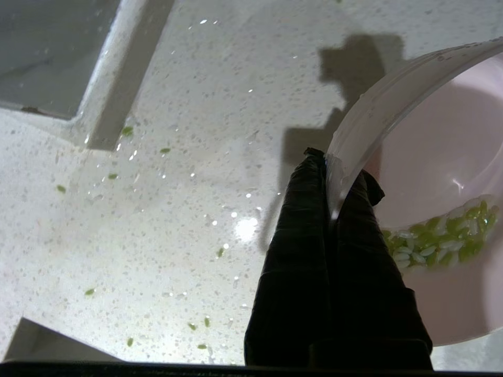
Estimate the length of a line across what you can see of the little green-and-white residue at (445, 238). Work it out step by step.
Real size ≈ 2.5 cm
Endpoints: (438, 216), (454, 263)
Apparent size = √((454 - 438)² + (263 - 216)²) = 50 px
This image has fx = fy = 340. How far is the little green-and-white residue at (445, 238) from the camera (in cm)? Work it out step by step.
Depth = focal length × real size / apparent size = 340 × 2.5 / 50 = 17.0 cm
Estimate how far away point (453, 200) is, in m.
0.171
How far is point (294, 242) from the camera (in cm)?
9.2
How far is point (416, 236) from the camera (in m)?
0.172
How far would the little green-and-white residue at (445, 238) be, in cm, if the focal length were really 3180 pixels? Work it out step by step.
Depth = focal length × real size / apparent size = 3180 × 2.5 / 50 = 159.0 cm
